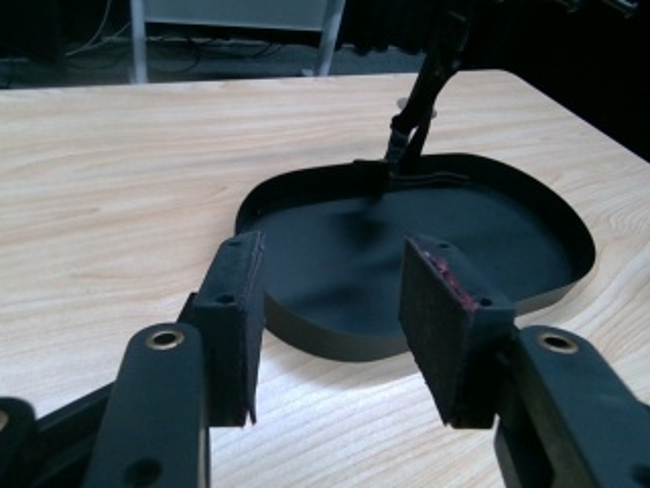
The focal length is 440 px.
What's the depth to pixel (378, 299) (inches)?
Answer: 12.1
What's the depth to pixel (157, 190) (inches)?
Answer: 13.1
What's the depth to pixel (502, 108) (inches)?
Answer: 23.3
